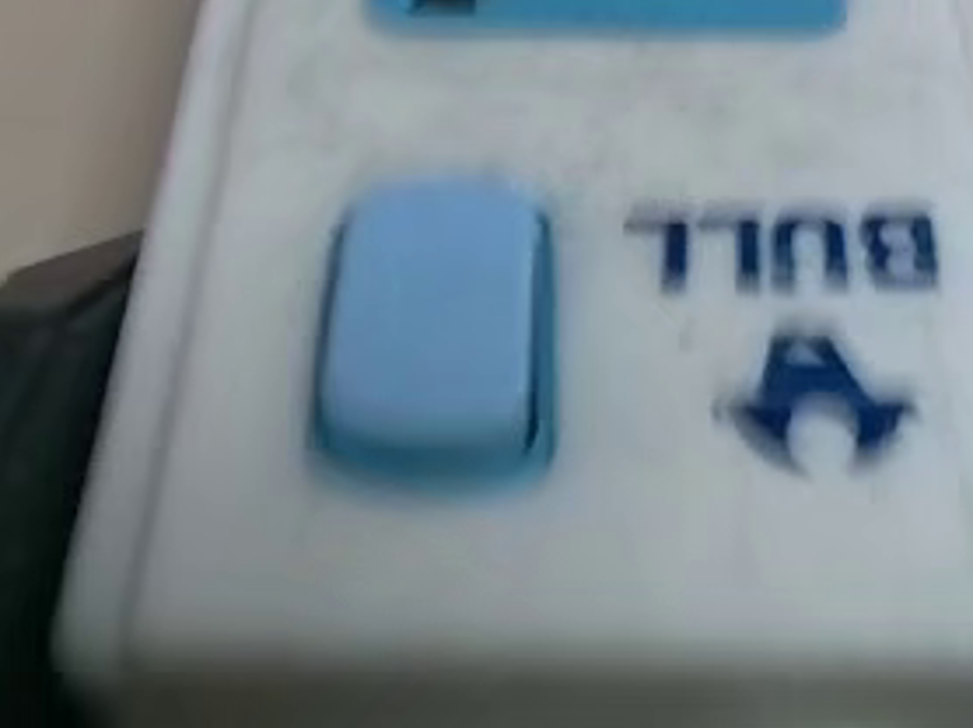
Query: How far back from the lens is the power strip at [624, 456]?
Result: 68 millimeters.
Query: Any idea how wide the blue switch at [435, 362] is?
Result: 12 millimeters.
